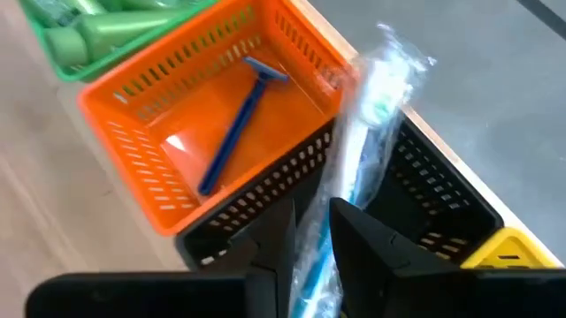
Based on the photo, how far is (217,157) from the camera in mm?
220

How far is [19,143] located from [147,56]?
0.148 metres

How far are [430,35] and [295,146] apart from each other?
1.322m

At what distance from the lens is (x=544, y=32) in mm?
1219

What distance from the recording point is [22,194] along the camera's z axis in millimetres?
224

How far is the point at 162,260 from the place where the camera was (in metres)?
0.210

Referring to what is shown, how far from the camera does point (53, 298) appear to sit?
1.35 inches

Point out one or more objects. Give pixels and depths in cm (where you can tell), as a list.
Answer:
- clear crinkly wrapper [358, 142]
- orange slotted bin [169, 116]: 23.5 cm
- black slotted plastic bin [416, 199]: 20.7 cm
- blue razor [234, 128]: 22.5 cm

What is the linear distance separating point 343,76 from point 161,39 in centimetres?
12.4

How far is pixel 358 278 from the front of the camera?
76mm

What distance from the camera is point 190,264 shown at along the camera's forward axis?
158mm

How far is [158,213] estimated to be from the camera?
0.544ft

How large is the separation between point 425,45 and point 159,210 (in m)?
1.339

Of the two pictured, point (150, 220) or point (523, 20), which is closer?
point (150, 220)

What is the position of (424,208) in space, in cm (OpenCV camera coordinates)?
(9.7, 3.6, 20.5)

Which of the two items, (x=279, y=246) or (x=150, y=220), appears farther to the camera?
(x=150, y=220)

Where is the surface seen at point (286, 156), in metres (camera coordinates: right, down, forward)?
(-0.001, -0.001, 0.170)

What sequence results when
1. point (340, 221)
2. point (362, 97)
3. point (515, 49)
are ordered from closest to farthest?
1. point (340, 221)
2. point (362, 97)
3. point (515, 49)
